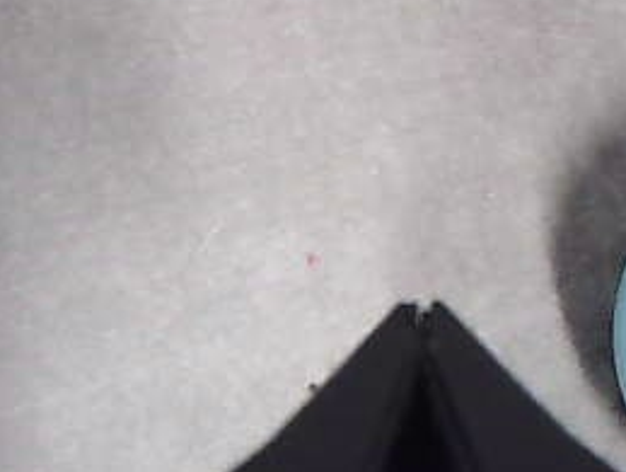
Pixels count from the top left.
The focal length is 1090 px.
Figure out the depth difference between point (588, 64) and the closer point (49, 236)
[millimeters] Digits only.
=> 66
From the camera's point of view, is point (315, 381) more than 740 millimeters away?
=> No.
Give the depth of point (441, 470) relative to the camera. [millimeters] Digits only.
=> 108
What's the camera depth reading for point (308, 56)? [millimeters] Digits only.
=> 325
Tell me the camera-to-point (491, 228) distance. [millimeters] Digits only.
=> 341
